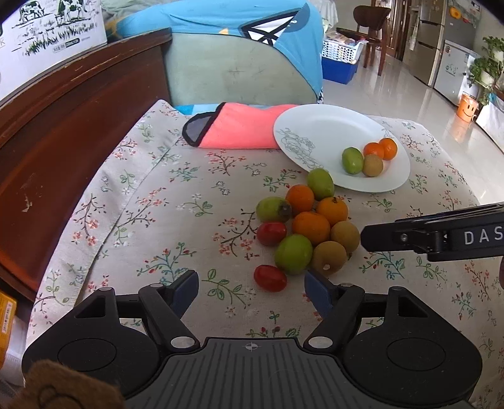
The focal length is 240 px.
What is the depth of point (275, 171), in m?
0.282
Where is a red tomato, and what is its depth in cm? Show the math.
Position in the image: (270, 277)
Edges: (254, 272), (286, 283)
Span in pixels = sqrt((286 - 254)**2 + (283 - 272)**2) = 34 px
Actual span ~ 2.7 cm
Depth = focal length * actual span / span in pixels = 240 * 2.7 / 34 = 19.1 cm
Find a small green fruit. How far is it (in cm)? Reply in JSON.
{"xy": [319, 179], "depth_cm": 22.8}
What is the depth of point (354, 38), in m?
1.533
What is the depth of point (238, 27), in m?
0.327
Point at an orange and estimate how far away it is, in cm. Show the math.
Position in the image: (314, 226)
Edges: (295, 216), (329, 237)
Span in pixels = sqrt((329 - 295)**2 + (237 - 216)**2) = 40 px
Actual span ~ 3.6 cm
Depth = focal length * actual span / span in pixels = 240 * 3.6 / 40 = 21.6 cm
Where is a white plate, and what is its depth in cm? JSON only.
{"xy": [314, 135], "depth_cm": 31.9}
